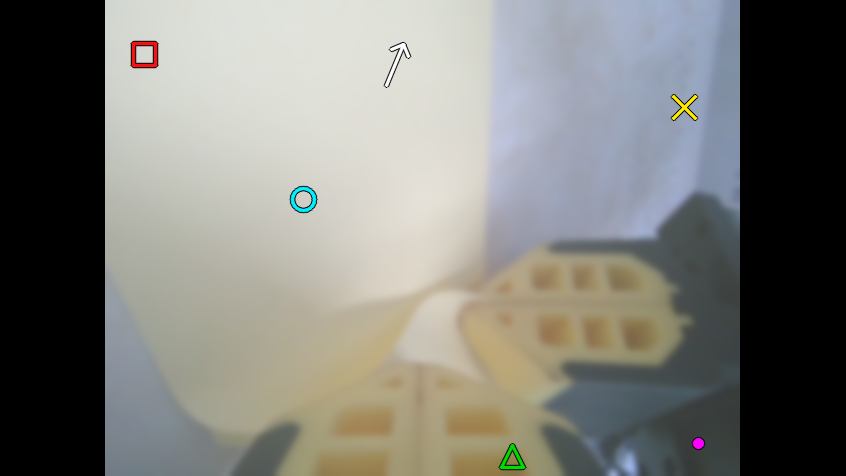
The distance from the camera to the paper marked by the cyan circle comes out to 8.6 centimeters.
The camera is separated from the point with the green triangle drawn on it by 5.9 centimeters.
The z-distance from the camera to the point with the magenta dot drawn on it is 12.4 centimeters.
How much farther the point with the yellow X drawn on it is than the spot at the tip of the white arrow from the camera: 27.3 centimeters.
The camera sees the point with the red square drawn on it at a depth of 6.1 centimeters.
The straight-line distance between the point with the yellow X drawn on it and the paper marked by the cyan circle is 42.0 centimeters.
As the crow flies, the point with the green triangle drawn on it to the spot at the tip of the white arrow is 9.4 centimeters.
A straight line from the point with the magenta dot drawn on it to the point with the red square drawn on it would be 17.6 centimeters long.
